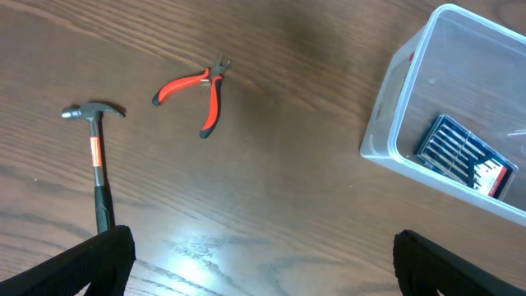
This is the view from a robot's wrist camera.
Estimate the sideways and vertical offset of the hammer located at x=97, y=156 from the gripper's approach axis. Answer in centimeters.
To center the hammer located at x=97, y=156 on the tool axis, the gripper moves 20.3 centimeters left and 7.9 centimeters down.
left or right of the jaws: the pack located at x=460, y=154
That's right.
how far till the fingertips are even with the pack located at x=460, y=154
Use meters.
That'd be 0.246 meters.
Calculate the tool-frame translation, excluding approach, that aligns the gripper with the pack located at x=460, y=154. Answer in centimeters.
In gripper coordinates, pointing the fingers straight at the pack located at x=460, y=154 calls for a shift of 26.5 centimeters right and 9.3 centimeters down.
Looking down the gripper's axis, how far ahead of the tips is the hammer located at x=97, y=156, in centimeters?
It's 21.4 centimeters.
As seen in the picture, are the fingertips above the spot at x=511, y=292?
Yes.
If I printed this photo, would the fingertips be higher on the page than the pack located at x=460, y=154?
No.
